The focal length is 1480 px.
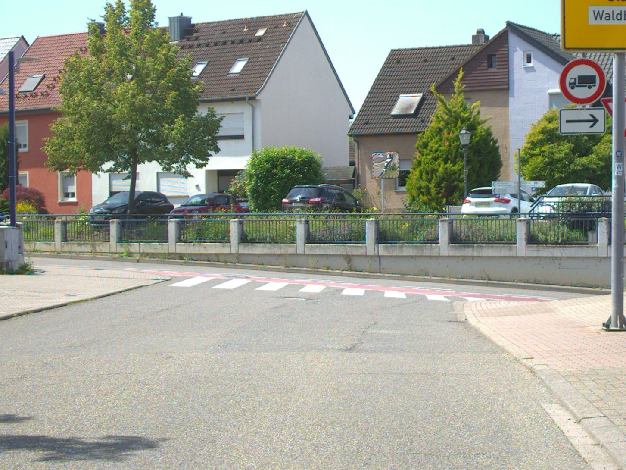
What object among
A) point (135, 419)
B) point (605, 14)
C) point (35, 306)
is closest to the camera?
point (135, 419)

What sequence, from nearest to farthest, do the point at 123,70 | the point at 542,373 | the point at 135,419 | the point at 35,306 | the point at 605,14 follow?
the point at 135,419, the point at 542,373, the point at 605,14, the point at 35,306, the point at 123,70

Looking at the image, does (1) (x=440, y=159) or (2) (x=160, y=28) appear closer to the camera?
(2) (x=160, y=28)

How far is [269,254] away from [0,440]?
40.5 m

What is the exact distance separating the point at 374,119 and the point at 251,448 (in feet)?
207

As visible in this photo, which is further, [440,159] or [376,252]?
[440,159]

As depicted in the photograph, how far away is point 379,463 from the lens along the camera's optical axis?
863 cm

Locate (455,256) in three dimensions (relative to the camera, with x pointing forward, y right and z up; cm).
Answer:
(4704, 454, -68)

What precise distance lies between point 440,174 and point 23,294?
124ft

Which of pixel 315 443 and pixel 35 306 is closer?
pixel 315 443

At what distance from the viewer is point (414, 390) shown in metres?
12.0

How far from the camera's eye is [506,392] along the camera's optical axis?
12.1m

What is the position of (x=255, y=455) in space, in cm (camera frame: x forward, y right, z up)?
(898, -35, -133)

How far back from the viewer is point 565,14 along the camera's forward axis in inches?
725

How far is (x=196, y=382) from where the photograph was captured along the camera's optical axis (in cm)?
1265

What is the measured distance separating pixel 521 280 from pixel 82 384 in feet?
113

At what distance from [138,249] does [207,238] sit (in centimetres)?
267

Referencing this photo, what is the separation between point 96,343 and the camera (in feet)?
57.9

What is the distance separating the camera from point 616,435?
9587 mm

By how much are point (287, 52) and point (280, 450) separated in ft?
229

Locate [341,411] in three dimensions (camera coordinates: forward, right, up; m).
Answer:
(10.83, 0.21, -1.28)

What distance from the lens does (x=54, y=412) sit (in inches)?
426

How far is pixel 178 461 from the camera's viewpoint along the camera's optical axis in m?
8.69
